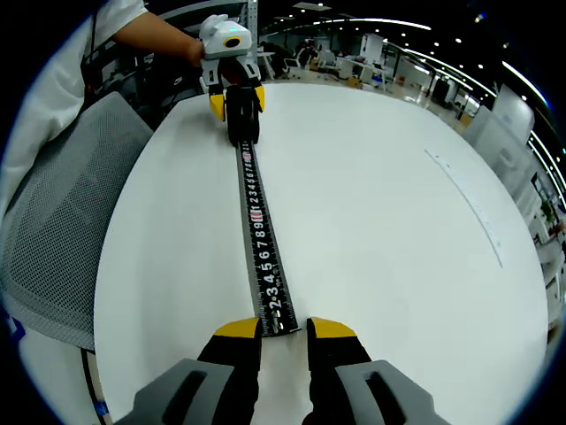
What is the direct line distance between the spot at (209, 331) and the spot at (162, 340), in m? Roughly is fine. The distance is about 0.05 m.
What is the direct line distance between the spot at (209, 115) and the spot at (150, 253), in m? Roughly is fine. The distance is about 0.34 m.
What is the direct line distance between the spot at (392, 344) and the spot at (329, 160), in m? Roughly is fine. The distance is about 0.21 m.
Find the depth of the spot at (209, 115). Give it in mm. 344 mm, roughly.
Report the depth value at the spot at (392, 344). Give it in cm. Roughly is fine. The spot at (392, 344) sits about 11 cm away.
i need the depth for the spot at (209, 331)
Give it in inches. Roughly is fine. The camera is 5 in from the spot at (209, 331).
